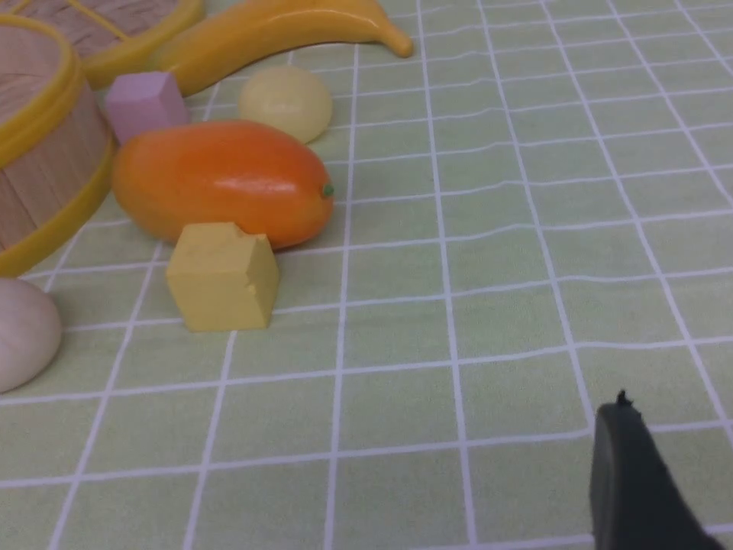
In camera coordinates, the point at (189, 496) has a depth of 25.6 cm.
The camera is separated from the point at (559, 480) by 23.7 cm.
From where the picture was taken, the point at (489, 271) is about 32.1 cm away.
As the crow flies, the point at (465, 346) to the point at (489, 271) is 4.8 cm.
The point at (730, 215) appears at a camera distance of 32.7 cm.
